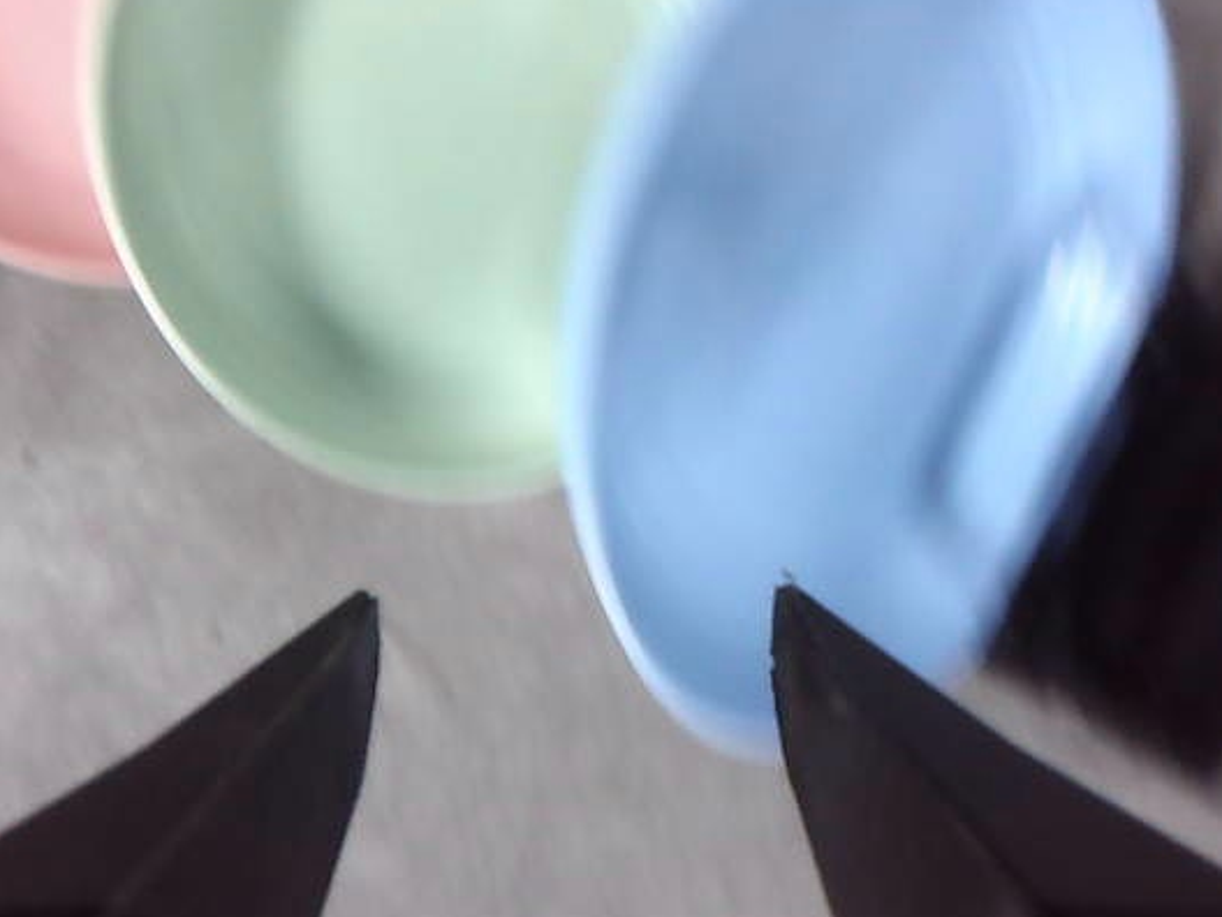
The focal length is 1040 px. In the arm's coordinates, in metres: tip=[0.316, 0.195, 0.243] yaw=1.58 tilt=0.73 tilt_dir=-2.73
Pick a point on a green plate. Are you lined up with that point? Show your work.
Green plate: at (399, 135)
Where the gripper would land if lowered vertically: (735, 654)
Error right in the image ≈ -0.093 m
Error up in the image ≈ 0.145 m
Image right, in the arm's axes = (cos(yaw), sin(yaw)) = (cos(1.58), sin(1.58)) = (-0.009, 1.000)
Image up, in the arm's axes = (-sin(yaw), cos(yaw)) = (-1.000, -0.009)
Move = error right * image right + error up * image up = -0.093 * (-0.009, 1.000) + 0.145 * (-1.000, -0.009) = (-0.144, -0.094) m
Goal = tip + move = (0.316, 0.195) + (-0.144, -0.094) = (0.172, 0.101) m
Length of the move = sqrt((-0.144)^2 + (-0.094)^2) = 0.172 m
Lined up (within 0.02 m)? 0.172 >= 0.02, so no
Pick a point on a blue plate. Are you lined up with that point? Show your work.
Blue plate: at (901, 262)
Where the gripper would land if lowered vertically: (735, 654)
Error right in the image ≈ 0.040 m
Error up in the image ≈ 0.094 m
Image right, in the arm's axes = (cos(yaw), sin(yaw)) = (cos(1.58), sin(1.58)) = (-0.009, 1.000)
Image up, in the arm's axes = (-sin(yaw), cos(yaw)) = (-1.000, -0.009)
Move = error right * image right + error up * image up = 0.040 * (-0.009, 1.000) + 0.094 * (-1.000, -0.009) = (-0.094, 0.039) m
Goal = tip + move = (0.316, 0.195) + (-0.094, 0.039) = (0.222, 0.234) m
Length of the move = sqrt((-0.094)^2 + 0.039^2) = 0.102 m
Lined up (within 0.02 m)? 0.102 >= 0.02, so no
